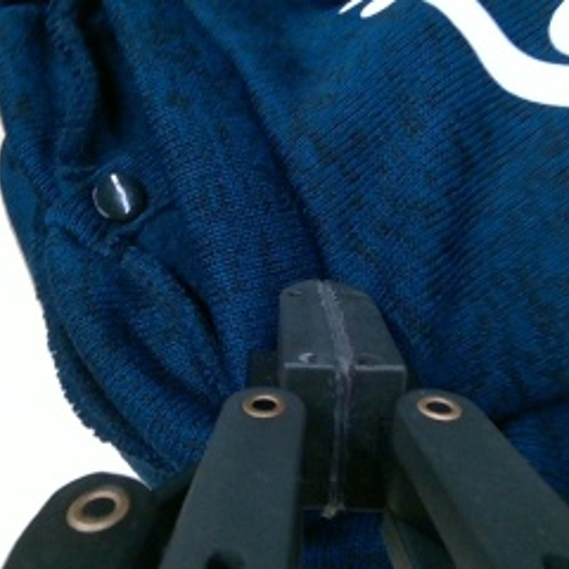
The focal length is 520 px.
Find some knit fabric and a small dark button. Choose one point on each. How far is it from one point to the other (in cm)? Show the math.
Knit fabric: at (432, 200), depth ≈ 11.4 cm
Small dark button: at (122, 195), depth ≈ 15.5 cm
Gap across the image ≈ 8.1 cm
Depth gap = 15.5 − 11.4 = 4.1 cm
Distance = √(gap across the image² + depth gap²) = √(8.1² + 4.1²) = 9.1 cm
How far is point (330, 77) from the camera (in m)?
0.146
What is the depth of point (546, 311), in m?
0.095
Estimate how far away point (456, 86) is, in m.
0.135
